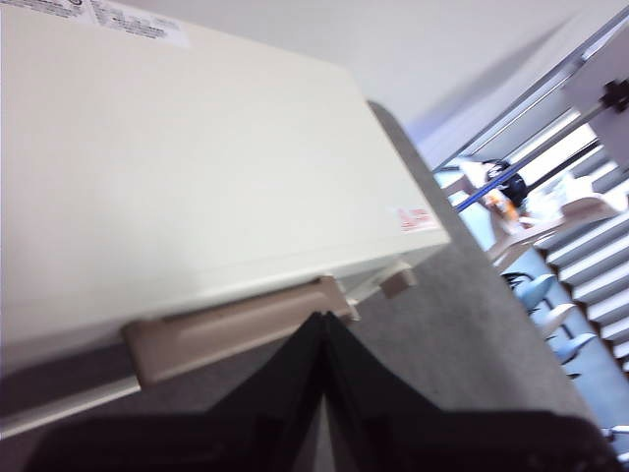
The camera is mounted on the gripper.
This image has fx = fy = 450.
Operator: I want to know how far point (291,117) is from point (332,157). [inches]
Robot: ~1.7 in
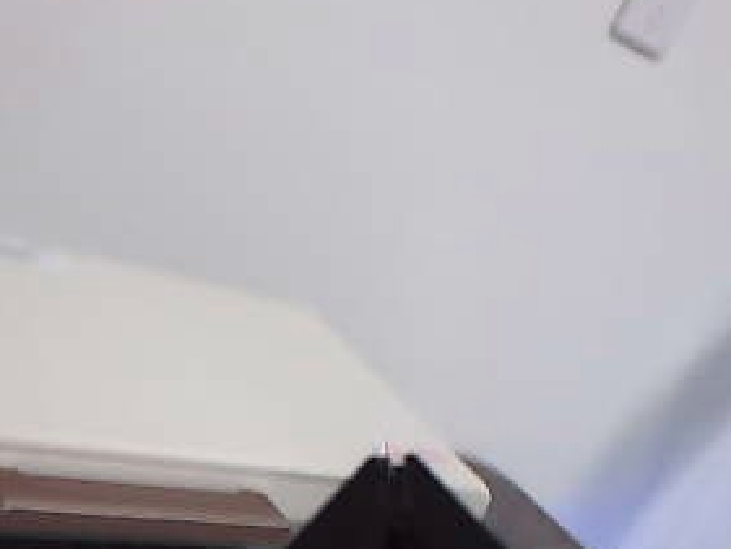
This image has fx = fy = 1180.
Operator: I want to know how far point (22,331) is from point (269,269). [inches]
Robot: ~17.2 in
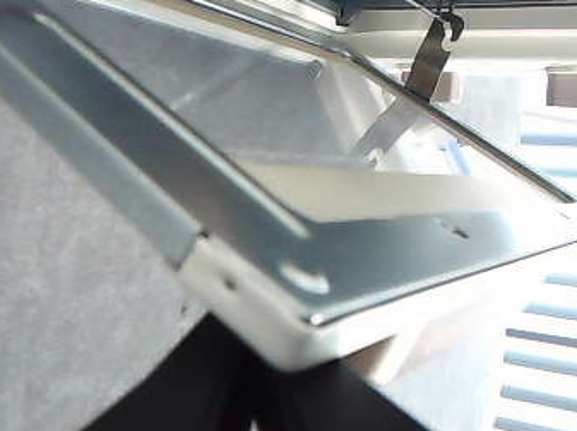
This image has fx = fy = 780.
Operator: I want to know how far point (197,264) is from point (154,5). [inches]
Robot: ~8.7 in
